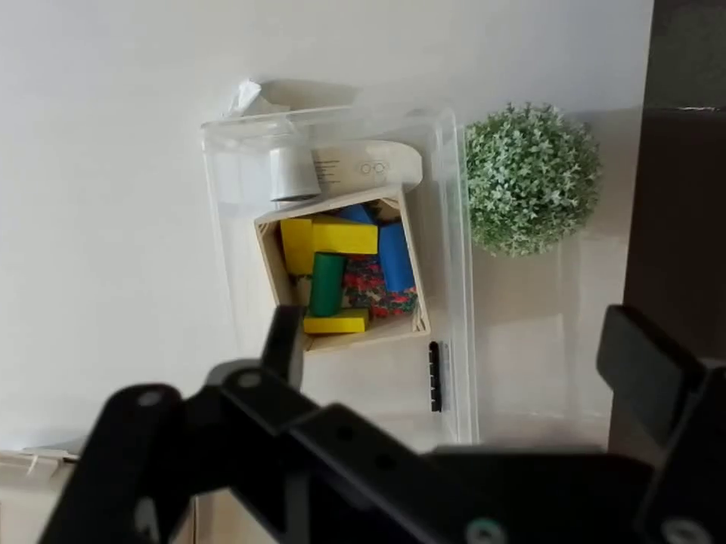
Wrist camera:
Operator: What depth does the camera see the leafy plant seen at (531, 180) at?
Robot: ~418 millimeters
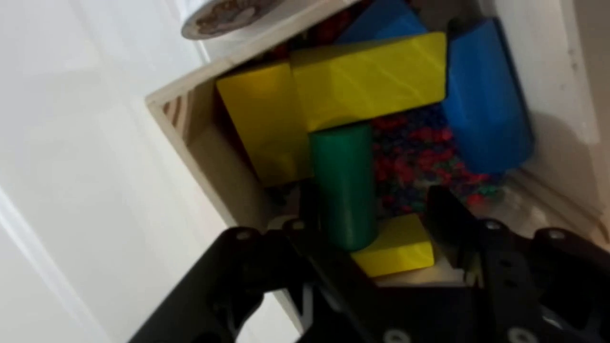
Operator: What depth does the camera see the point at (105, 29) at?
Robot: ~163 millimeters
